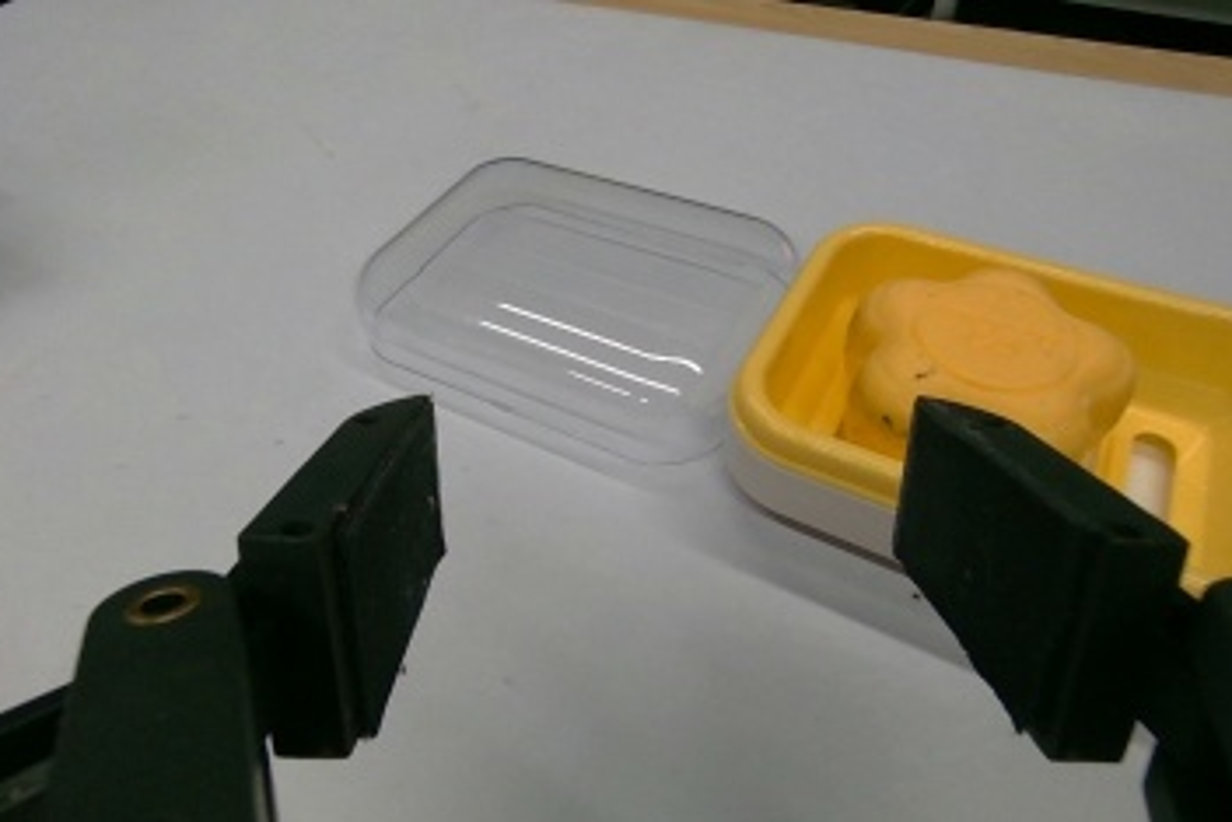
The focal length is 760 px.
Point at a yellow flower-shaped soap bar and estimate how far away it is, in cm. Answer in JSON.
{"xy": [974, 341], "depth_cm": 17.4}
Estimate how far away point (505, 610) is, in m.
0.189
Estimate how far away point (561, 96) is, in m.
0.357
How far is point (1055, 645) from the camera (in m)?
0.072
